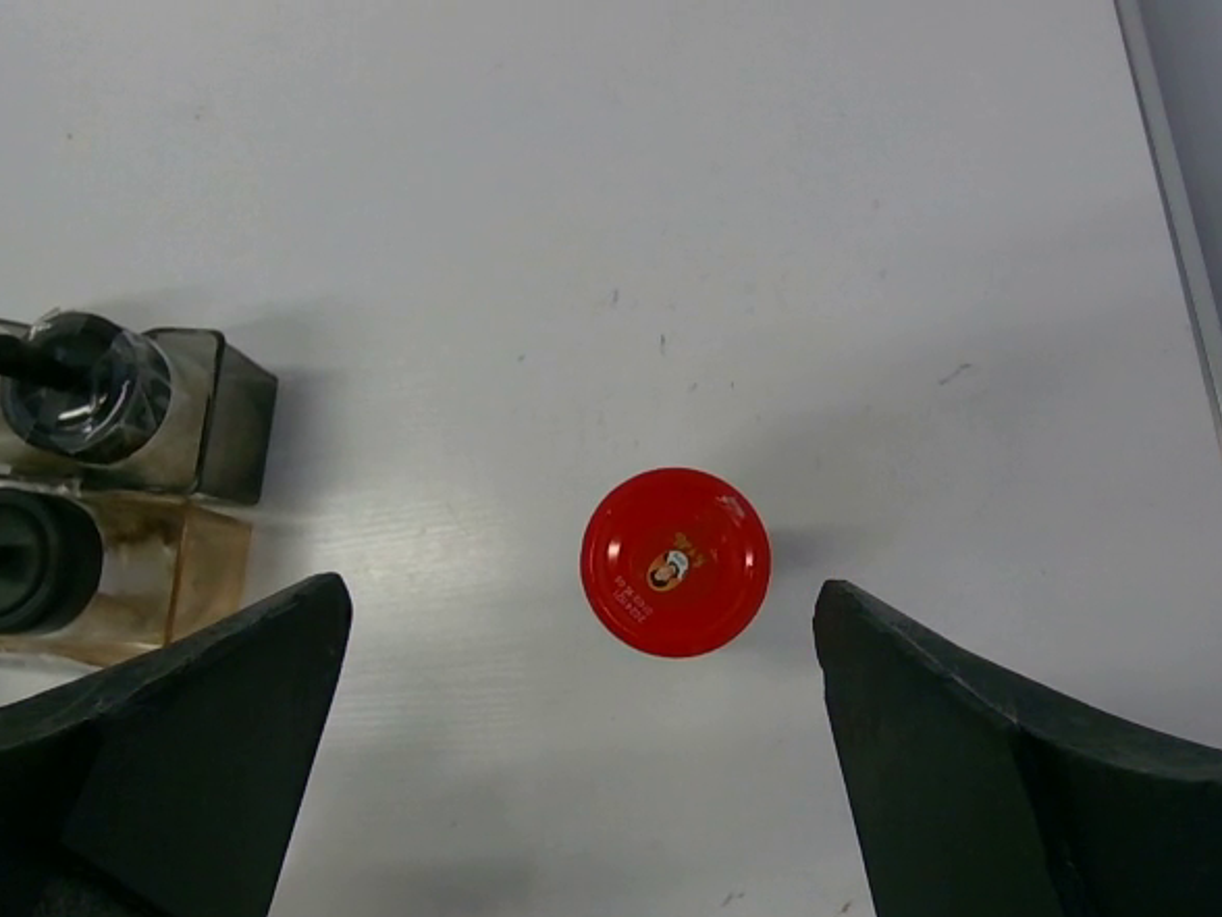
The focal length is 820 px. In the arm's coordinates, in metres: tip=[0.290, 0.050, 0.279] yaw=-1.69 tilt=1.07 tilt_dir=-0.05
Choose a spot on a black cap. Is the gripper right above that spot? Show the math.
Black cap: at (46, 581)
Where the gripper would land: (640, 622)
Gap right in the image ≈ -0.239 m
Gap up in the image ≈ 0.017 m
Image right, in the arm's axes = (cos(yaw), sin(yaw)) = (cos(-1.69), sin(-1.69)) = (-0.119, -0.993)
Image up, in the arm's axes = (-sin(yaw), cos(yaw)) = (0.993, -0.119)
Move = gap right × image right + gap up × image up = -0.239 × (-0.119, -0.993) + 0.017 × (0.993, -0.119) = (0.045, 0.235) m
Goal = tip + move = (0.290, 0.050) + (0.045, 0.235) = (0.335, 0.285) m
Distance to move = √(0.045² + 0.235²) = 0.239 m
Lined up (within 0.02 m)? 0.239 ≥ 0.02, so no
